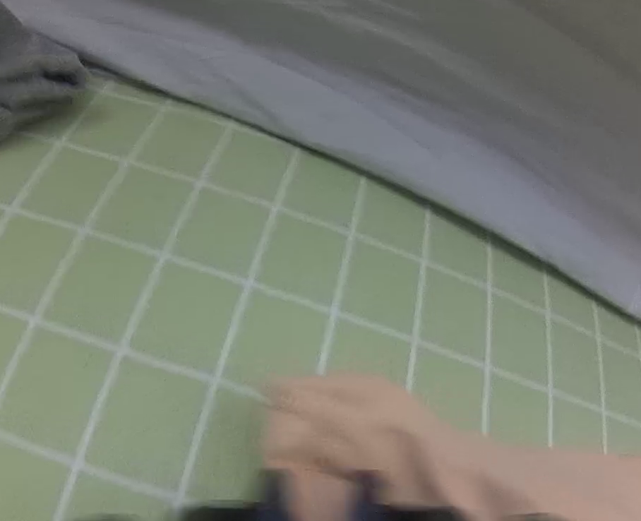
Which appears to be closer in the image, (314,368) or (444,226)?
(314,368)

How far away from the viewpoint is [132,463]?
164 millimetres

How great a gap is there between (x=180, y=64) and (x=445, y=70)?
5.46 inches

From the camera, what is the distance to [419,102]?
0.874 feet

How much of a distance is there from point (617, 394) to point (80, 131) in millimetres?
319

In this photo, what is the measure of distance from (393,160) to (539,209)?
87 mm

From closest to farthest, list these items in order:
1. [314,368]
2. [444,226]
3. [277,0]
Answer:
[314,368]
[277,0]
[444,226]

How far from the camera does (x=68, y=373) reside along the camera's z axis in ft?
0.577

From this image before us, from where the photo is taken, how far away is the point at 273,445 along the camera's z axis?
0.571 ft

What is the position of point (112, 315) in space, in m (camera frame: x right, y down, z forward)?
(-0.082, 0.020, 0.195)

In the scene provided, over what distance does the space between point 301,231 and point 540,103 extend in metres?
0.139

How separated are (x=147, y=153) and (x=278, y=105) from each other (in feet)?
0.239

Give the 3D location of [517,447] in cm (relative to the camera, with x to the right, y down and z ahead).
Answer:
(8.9, 8.0, 21.2)

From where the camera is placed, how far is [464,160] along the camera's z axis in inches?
10.88

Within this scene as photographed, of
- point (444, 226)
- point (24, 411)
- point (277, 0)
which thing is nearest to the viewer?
point (24, 411)

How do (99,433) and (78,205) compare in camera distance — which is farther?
(78,205)

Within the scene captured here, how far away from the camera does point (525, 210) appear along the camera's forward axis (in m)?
0.279

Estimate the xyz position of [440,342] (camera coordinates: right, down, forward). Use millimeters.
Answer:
(54, 37, 233)

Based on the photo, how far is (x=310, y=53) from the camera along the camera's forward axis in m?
0.260

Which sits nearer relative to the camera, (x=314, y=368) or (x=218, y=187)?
(x=314, y=368)

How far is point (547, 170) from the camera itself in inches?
10.70

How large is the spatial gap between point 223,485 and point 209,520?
89 mm

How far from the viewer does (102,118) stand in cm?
25.8
